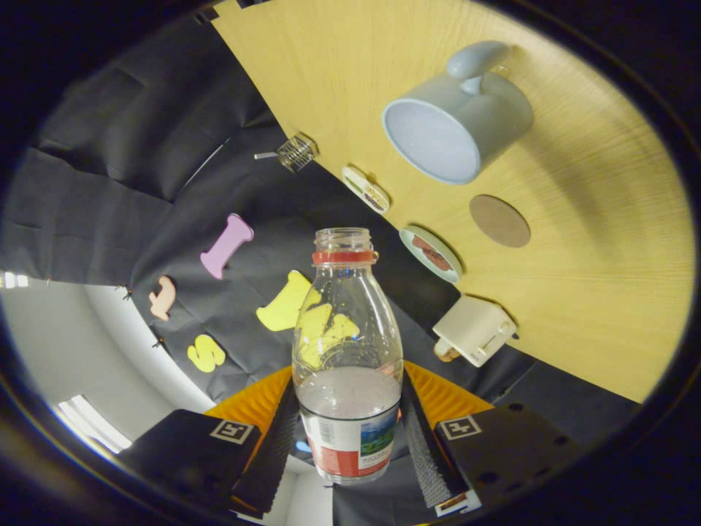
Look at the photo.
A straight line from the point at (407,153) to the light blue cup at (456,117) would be 6.4 cm long.
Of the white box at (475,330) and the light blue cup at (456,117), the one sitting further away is the white box.
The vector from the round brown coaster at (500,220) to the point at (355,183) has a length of 42.8 cm.
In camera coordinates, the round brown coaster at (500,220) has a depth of 26.2 cm.
